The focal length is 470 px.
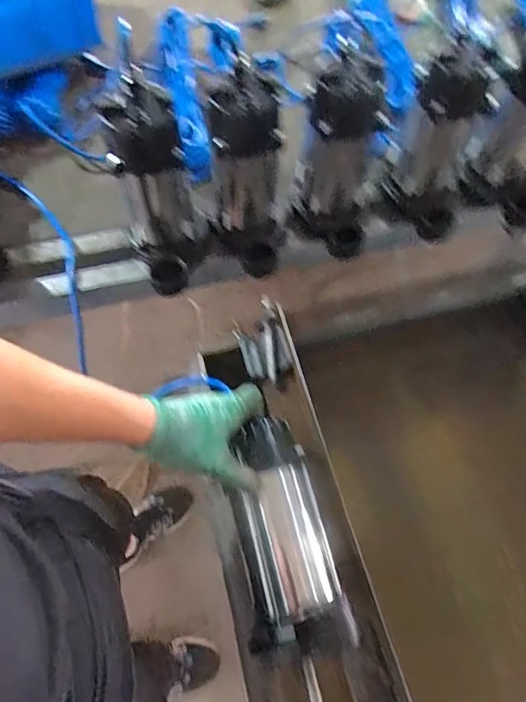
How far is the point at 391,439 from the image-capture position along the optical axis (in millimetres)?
869

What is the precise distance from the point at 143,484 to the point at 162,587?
282 millimetres

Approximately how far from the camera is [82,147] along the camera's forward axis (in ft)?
2.609

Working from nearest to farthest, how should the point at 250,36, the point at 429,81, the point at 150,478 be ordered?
the point at 429,81
the point at 250,36
the point at 150,478

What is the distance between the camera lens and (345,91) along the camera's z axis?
23.29 inches

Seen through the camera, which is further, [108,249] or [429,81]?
[108,249]

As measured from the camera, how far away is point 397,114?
849mm

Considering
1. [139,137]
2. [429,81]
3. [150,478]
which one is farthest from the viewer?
[150,478]

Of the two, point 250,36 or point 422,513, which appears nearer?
point 422,513

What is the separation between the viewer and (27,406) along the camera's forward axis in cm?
37.5

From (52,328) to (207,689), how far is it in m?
1.054

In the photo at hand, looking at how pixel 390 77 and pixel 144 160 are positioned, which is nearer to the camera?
pixel 144 160

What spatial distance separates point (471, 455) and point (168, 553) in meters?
0.872

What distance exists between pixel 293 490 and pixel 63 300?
455 millimetres

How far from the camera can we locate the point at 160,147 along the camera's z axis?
547mm

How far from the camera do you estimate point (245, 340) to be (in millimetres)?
666

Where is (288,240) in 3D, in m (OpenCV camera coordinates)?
(0.040, -0.174, 0.742)

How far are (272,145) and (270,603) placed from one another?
52.7 centimetres

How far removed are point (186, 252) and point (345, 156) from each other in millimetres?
266

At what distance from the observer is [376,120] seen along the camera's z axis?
63.0cm

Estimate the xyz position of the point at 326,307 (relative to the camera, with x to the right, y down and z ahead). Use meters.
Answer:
(0.098, -0.067, 0.731)

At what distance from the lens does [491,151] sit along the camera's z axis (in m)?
0.727

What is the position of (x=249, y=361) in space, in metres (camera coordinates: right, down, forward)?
(-0.019, 0.014, 0.662)
